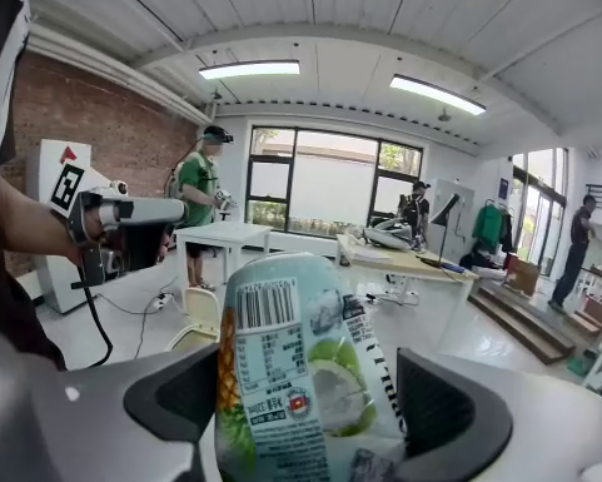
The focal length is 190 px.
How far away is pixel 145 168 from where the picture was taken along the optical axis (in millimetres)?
2387

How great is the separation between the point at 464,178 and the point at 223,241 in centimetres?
440.6

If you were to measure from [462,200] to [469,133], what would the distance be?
132.2 centimetres

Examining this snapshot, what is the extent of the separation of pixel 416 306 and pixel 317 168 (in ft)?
9.798

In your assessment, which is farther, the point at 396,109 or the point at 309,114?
the point at 309,114

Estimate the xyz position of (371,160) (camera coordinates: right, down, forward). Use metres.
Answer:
(1.368, -1.608, 3.471)

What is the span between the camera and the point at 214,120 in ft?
11.031

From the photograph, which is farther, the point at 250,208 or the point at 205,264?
the point at 250,208

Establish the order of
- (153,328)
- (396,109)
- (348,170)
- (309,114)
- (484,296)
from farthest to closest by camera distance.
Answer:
1. (348,170)
2. (309,114)
3. (396,109)
4. (484,296)
5. (153,328)

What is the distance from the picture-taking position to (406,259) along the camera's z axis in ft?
4.132

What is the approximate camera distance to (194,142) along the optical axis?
10.953 feet

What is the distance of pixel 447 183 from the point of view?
265.9cm

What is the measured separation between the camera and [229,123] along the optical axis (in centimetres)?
336.8

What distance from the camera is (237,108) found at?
3.174 m

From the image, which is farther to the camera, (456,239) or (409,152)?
(409,152)

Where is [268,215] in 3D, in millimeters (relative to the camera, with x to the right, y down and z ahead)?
(-684, -530, 3935)

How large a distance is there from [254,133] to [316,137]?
1.257 m

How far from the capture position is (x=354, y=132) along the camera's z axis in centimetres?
331.9

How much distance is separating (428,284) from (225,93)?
482.4 cm

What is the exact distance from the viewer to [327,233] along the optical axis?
385.7 cm

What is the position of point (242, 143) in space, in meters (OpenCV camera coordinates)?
(-1.155, -1.916, 3.440)

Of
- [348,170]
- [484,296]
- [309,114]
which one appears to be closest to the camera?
[484,296]

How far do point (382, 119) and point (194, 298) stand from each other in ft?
12.518
